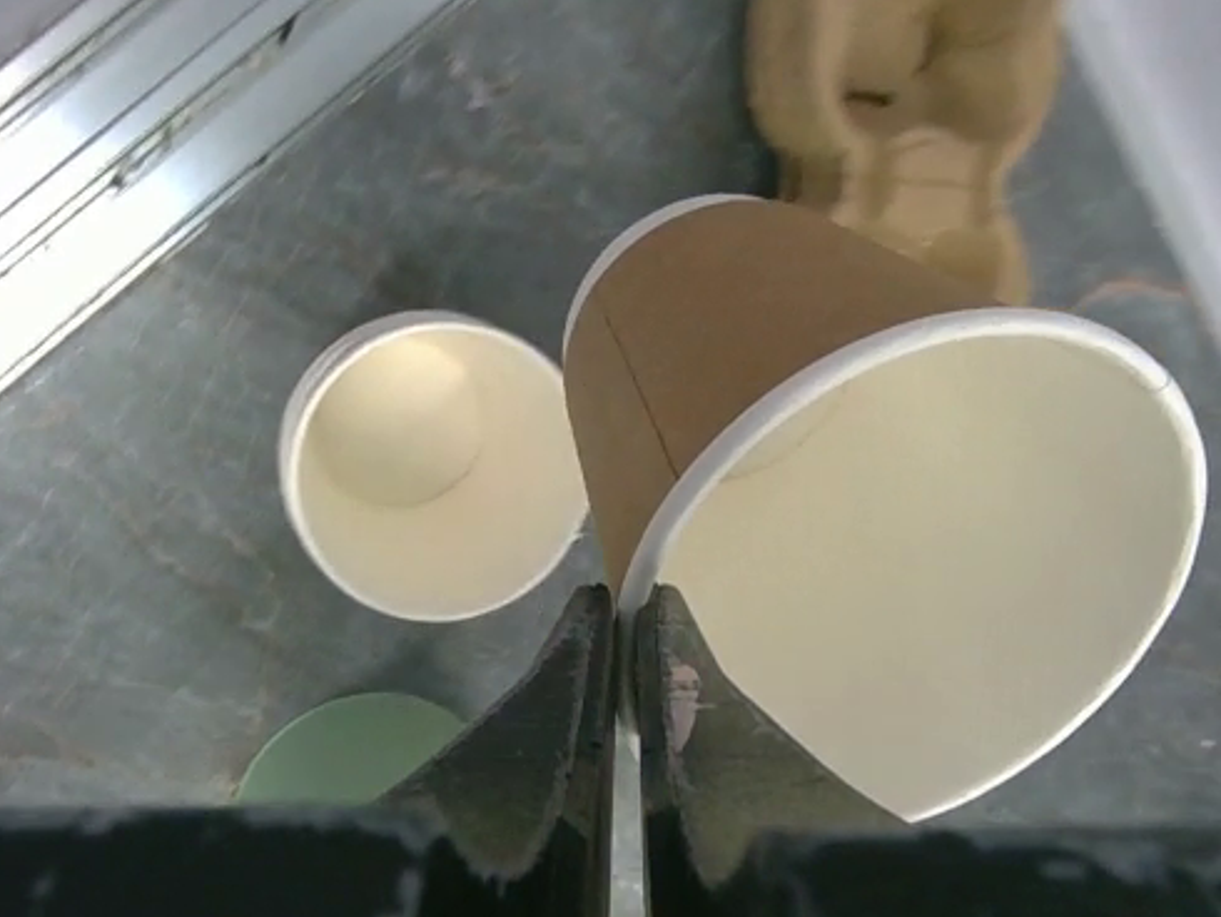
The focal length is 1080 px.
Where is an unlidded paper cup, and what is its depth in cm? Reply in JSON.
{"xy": [890, 459], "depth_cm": 20.1}
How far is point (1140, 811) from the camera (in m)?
0.621
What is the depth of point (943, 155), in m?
0.388
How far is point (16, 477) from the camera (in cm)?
37.6
